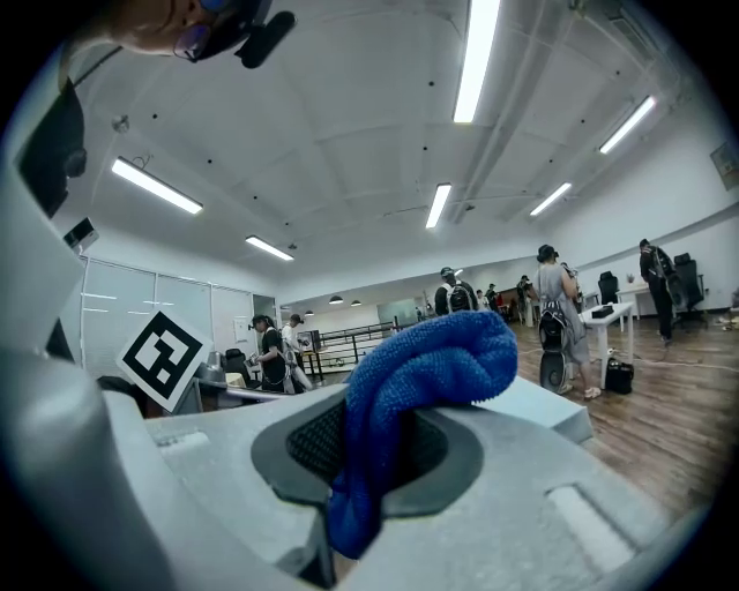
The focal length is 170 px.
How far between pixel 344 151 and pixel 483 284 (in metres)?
5.280

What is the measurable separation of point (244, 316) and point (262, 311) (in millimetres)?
931

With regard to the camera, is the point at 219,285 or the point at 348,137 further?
the point at 219,285

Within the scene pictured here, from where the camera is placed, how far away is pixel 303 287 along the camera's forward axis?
4.562 meters

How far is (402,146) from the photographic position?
2.142 m

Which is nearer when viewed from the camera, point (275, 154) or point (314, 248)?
point (275, 154)

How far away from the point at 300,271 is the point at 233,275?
1739mm

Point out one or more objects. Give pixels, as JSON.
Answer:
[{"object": "blue cloth", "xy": [422, 380]}]

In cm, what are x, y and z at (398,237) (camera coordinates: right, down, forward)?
(72.2, -155.6, 437.1)

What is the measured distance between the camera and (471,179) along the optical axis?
2741 millimetres

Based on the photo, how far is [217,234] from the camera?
2789 millimetres

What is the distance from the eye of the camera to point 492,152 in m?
1.996

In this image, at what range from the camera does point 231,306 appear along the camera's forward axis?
3036 mm

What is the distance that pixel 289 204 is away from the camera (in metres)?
3.019

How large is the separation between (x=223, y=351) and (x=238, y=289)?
138.6cm

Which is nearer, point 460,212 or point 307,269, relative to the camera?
point 460,212

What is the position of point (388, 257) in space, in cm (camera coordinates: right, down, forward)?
(44.1, -99.2, 436.1)

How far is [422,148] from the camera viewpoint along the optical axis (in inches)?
85.80
